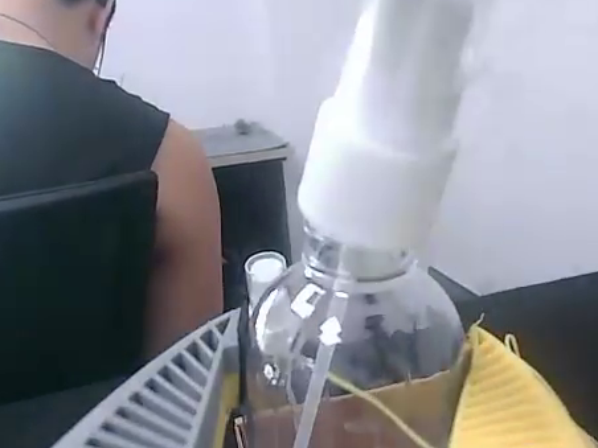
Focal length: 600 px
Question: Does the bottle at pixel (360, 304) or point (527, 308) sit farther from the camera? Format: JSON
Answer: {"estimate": "point (527, 308)"}

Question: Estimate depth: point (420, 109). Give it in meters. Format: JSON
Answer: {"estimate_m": 0.089}

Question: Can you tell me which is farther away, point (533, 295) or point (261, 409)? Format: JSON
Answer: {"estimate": "point (533, 295)"}

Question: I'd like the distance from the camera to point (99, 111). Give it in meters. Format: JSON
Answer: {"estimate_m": 0.606}

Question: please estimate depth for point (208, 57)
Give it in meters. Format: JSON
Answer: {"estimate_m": 1.865}

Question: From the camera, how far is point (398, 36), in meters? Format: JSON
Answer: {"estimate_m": 0.085}

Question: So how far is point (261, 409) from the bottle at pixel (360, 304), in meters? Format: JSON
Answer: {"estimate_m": 0.030}

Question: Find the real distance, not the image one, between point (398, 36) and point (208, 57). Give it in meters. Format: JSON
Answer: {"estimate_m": 1.870}

